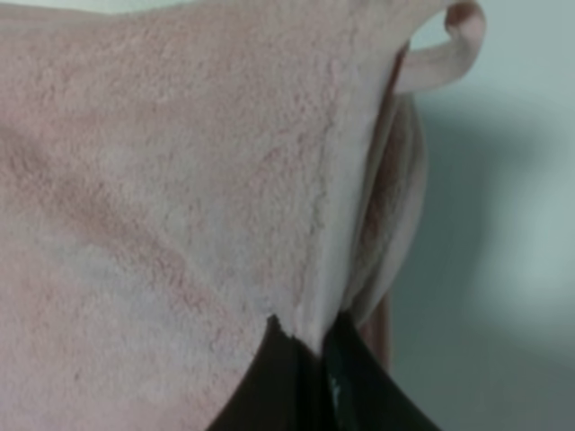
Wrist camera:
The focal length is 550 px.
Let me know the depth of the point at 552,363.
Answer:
Around 214 millimetres.
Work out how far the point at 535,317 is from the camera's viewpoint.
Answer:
It's 212 millimetres away.
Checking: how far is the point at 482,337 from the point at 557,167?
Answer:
Looks like 70 millimetres.
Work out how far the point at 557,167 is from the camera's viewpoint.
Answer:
202 millimetres.
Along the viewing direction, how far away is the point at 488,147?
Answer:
Roughly 201 millimetres from the viewpoint.
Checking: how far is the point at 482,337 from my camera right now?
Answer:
The camera is 213 millimetres from the point at 482,337.
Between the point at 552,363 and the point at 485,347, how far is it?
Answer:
Roughly 27 millimetres in a straight line.
